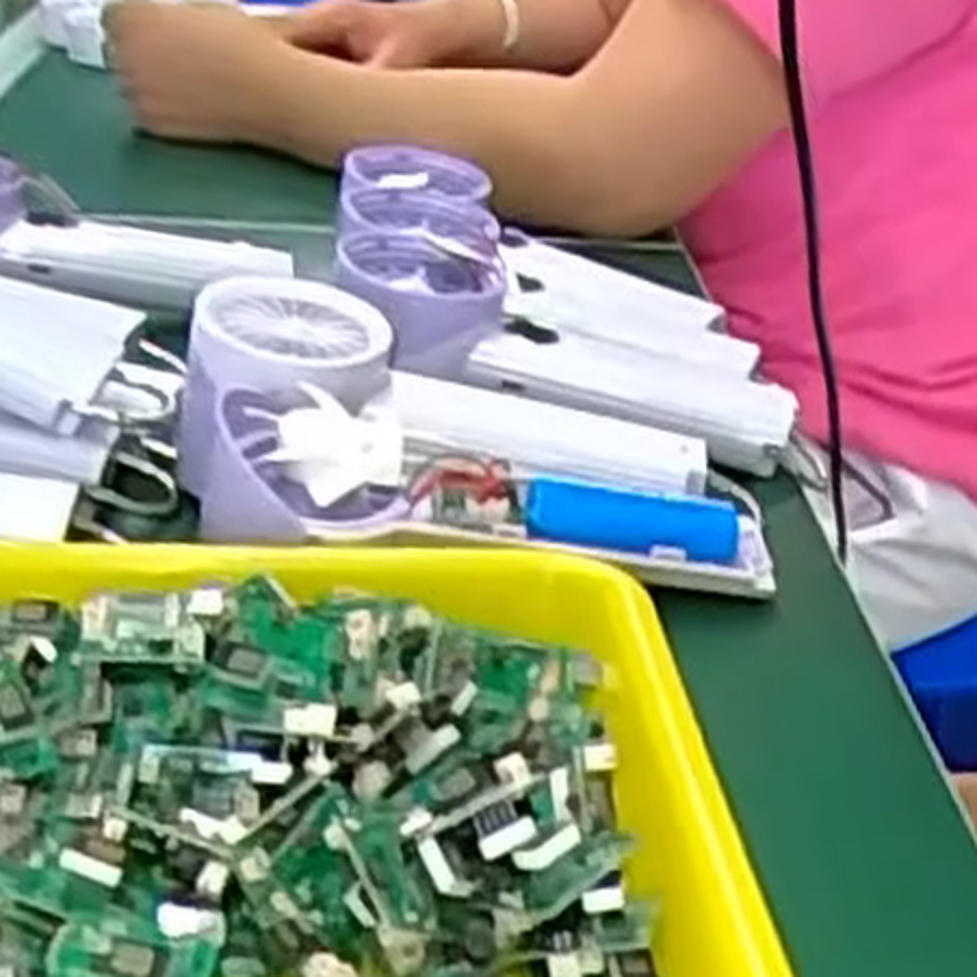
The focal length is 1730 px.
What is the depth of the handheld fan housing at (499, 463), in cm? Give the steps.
Edges: (176, 448), (753, 507)
Actual size ~ 18.6 cm
Apparent size = sqrt((753 - 176)**2 + (507 - 448)**2) = 580 px
Distance from the camera = focal length * actual size / apparent size = 1730 * 18.6 / 580 = 55.5 cm
